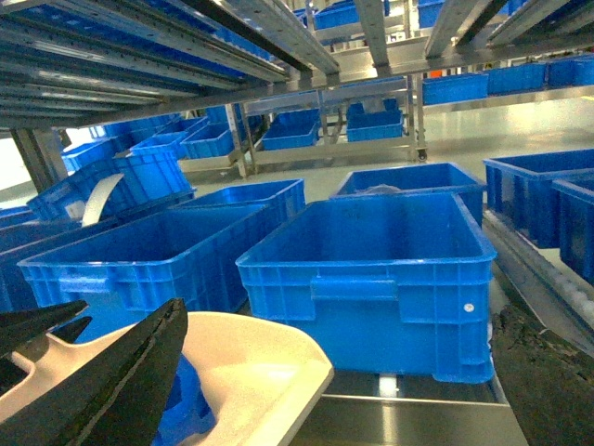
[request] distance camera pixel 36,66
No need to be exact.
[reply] 26 in
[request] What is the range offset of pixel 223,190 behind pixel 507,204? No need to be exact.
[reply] 14 in
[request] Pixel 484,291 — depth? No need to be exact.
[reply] 16 in
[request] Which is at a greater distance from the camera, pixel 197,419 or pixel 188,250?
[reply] pixel 188,250
